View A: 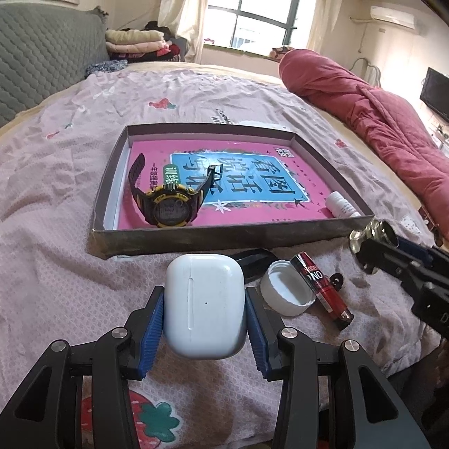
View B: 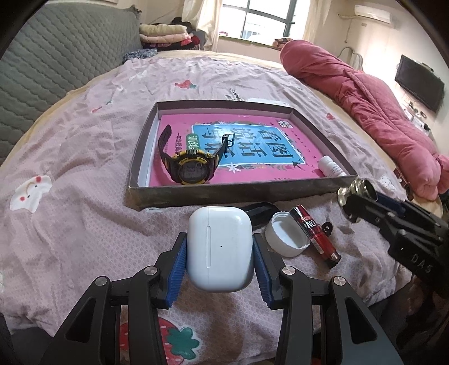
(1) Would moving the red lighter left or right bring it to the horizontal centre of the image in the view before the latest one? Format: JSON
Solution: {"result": "left"}
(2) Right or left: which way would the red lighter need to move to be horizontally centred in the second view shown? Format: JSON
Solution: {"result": "left"}
